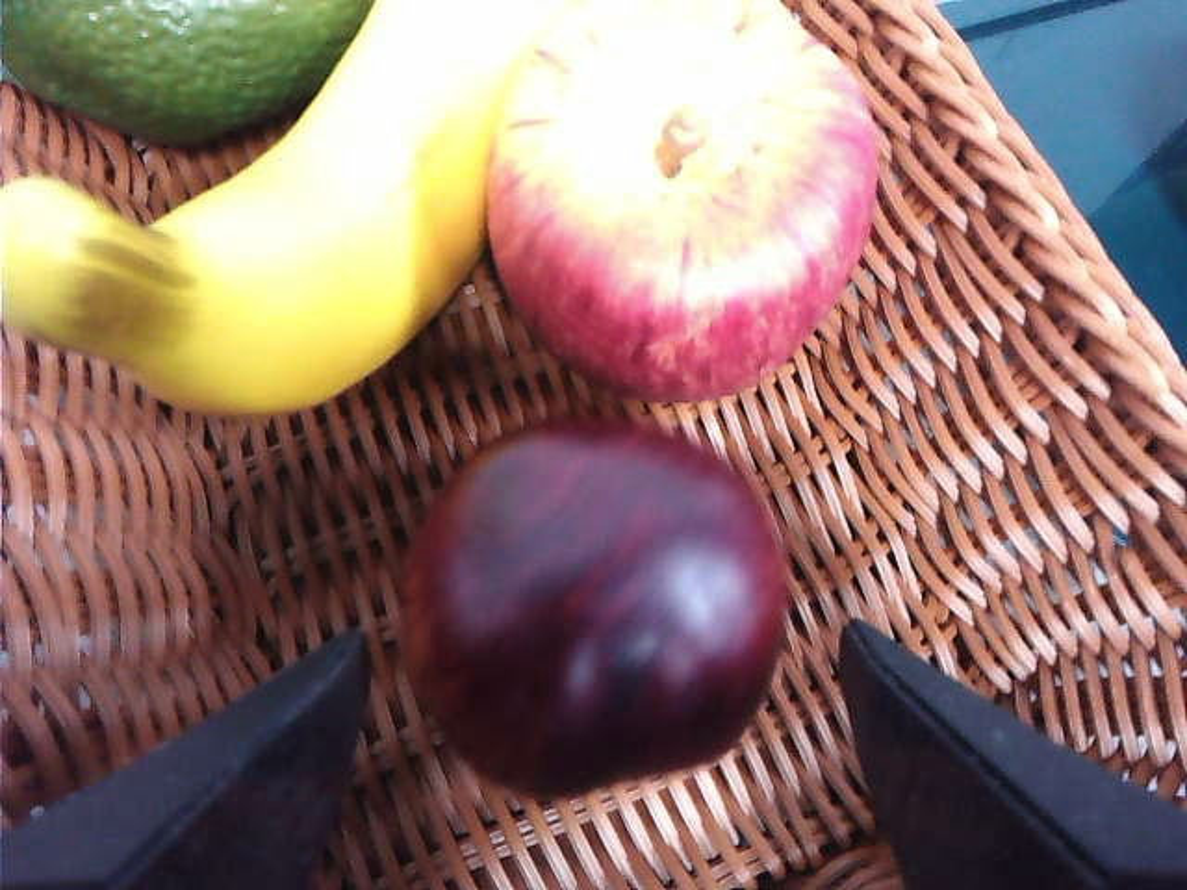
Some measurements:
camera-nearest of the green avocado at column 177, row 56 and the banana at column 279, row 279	banana
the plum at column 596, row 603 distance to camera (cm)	11
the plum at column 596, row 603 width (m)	0.06
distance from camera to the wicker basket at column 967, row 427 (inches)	6
